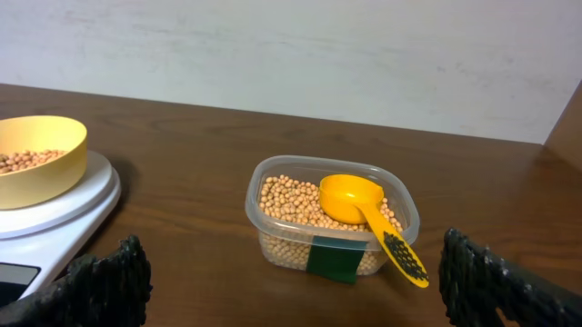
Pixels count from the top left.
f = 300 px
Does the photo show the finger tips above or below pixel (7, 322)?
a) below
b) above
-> b) above
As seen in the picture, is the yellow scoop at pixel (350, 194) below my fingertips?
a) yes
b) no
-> b) no
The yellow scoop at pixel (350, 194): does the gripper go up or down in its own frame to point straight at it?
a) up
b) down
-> b) down
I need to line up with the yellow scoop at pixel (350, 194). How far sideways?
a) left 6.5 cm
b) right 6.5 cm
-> b) right 6.5 cm
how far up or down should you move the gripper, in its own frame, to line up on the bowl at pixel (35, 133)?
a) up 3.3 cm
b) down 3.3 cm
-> b) down 3.3 cm
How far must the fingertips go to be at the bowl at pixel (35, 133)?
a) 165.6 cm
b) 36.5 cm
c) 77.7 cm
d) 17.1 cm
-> b) 36.5 cm
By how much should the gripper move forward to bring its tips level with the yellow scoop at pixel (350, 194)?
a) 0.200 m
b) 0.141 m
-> a) 0.200 m
